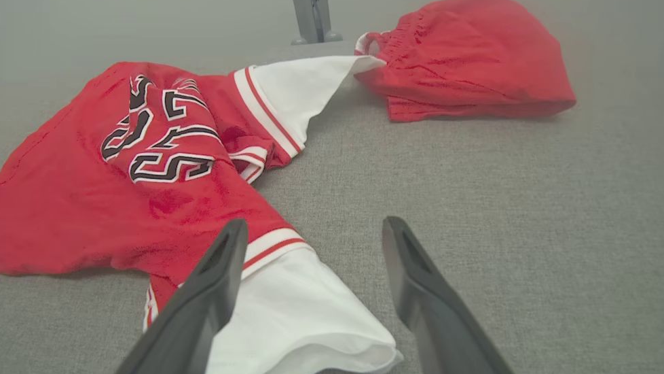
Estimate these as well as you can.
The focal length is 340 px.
Find which of point (483, 66) and point (282, 24) lies farther from the camera.
The more distant is point (282, 24).

I want to know how far point (291, 215) is from the camera. (in centimeters)
Somewhere near 24.3 centimetres.

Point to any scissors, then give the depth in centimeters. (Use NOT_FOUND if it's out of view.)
NOT_FOUND

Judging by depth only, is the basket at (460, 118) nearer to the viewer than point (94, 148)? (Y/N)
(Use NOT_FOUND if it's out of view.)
NOT_FOUND

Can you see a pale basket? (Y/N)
N.

